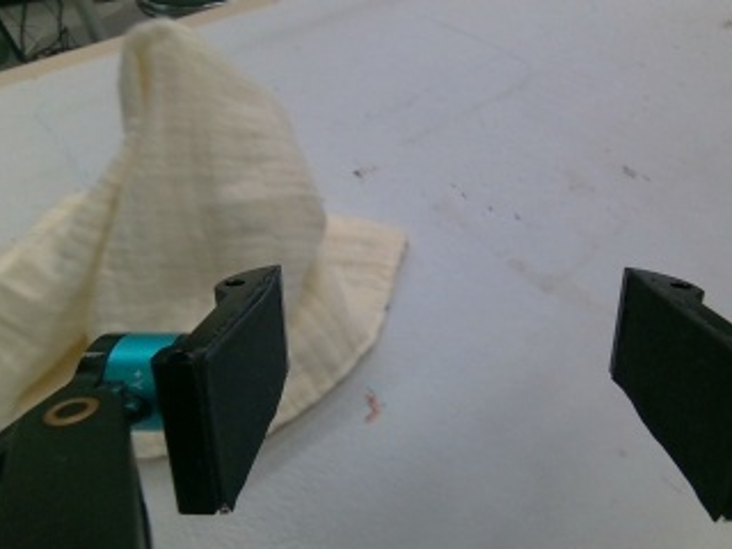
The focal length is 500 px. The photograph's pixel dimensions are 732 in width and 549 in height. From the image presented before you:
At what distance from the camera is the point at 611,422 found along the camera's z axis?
17.0 cm

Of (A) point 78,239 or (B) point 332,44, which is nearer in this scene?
(A) point 78,239

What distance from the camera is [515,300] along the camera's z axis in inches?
8.20

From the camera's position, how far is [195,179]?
166 mm

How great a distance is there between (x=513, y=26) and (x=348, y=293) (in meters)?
0.296

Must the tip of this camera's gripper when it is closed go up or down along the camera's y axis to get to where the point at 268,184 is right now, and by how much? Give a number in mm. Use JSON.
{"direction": "up", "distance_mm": 38}

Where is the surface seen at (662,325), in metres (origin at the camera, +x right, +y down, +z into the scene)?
(0.053, 0.009, 0.084)

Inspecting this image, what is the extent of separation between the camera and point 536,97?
0.315m

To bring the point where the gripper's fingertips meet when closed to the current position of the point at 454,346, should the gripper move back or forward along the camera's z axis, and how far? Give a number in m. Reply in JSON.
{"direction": "forward", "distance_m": 0.083}

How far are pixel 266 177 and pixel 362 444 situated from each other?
97 mm

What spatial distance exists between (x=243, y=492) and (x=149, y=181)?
10.6 cm

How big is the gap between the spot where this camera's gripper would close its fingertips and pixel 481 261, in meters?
0.118

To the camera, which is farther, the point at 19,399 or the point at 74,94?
the point at 74,94

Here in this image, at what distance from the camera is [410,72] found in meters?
0.346

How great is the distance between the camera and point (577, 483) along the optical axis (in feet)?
0.517

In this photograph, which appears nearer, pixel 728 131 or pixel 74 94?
pixel 728 131

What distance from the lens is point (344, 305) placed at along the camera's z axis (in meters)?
0.208

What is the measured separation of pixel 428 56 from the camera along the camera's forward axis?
0.362 meters

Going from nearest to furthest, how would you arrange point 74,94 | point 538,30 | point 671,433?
point 671,433 → point 74,94 → point 538,30

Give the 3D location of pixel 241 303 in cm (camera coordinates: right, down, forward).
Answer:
(-2.1, 0.5, 8.8)

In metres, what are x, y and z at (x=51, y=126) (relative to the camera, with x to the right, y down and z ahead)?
(-0.197, -0.093, 0.326)

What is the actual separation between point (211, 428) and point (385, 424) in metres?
0.114

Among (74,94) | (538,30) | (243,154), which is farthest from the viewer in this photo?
(538,30)

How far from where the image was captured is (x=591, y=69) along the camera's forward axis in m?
0.335

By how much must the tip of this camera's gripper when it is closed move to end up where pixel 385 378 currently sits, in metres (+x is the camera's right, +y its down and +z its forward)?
(-0.010, 0.032, 0.076)

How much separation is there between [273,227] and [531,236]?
0.127 m

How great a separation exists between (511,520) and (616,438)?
4.8 cm
